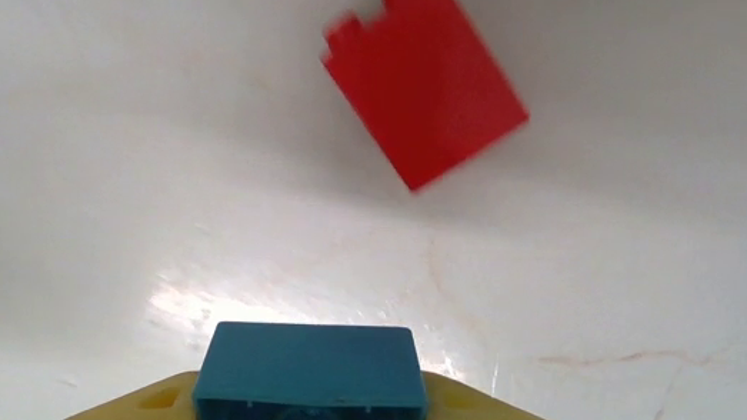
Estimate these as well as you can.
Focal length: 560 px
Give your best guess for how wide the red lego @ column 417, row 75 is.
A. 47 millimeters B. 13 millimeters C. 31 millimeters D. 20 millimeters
C.
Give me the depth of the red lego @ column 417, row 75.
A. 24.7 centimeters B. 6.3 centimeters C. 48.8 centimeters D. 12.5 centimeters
D.
